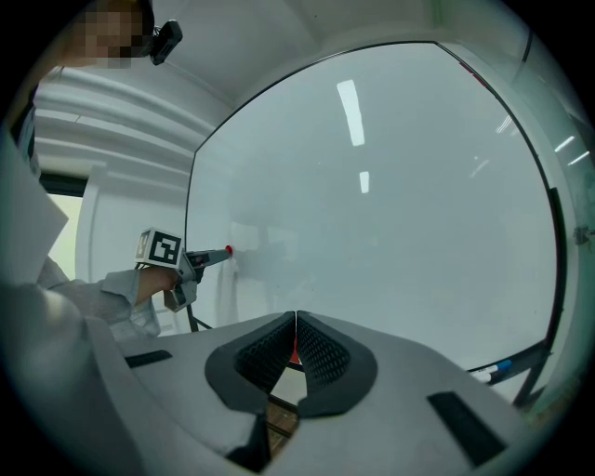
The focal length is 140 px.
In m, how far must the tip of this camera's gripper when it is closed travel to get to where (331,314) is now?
0.17

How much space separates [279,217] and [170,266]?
0.24m

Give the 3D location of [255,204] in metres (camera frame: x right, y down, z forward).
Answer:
(-0.102, -0.094, 0.342)

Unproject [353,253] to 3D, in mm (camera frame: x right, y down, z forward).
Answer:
(96, 20, 222)

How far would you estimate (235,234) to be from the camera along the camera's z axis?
0.37 metres

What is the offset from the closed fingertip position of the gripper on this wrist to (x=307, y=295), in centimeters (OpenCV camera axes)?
(2.9, 5.0, 15.2)

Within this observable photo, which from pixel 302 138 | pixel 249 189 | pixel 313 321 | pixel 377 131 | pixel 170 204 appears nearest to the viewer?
pixel 313 321

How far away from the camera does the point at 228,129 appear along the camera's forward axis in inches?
18.44

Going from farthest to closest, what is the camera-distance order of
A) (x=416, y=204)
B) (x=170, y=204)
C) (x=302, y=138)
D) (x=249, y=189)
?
(x=170, y=204)
(x=249, y=189)
(x=302, y=138)
(x=416, y=204)

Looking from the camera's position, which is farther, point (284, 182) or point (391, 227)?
point (284, 182)

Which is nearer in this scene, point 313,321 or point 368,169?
point 313,321

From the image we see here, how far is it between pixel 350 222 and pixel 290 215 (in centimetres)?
12.0

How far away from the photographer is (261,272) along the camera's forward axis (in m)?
0.32

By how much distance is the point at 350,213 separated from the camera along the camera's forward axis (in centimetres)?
22.8

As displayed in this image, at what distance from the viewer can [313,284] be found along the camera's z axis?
0.25 meters

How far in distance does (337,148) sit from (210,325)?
68.1cm

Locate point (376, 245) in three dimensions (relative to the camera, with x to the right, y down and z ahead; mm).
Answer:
(128, 7, 204)

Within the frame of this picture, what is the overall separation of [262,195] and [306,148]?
0.15 metres

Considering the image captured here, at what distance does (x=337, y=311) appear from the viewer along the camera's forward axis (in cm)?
22.8

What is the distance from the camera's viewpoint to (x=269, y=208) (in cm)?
31.8

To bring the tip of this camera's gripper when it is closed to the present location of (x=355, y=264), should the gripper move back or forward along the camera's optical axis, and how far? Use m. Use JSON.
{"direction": "forward", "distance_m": 0.113}

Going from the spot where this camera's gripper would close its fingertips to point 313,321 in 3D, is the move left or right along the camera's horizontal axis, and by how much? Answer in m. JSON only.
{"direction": "right", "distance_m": 0.020}

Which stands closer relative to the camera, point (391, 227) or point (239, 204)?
point (391, 227)

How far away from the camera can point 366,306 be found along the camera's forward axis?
0.673 feet

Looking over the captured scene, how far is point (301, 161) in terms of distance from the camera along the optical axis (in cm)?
28.1

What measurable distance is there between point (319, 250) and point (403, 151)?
0.23 m

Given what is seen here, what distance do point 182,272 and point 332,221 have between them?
11.83 inches
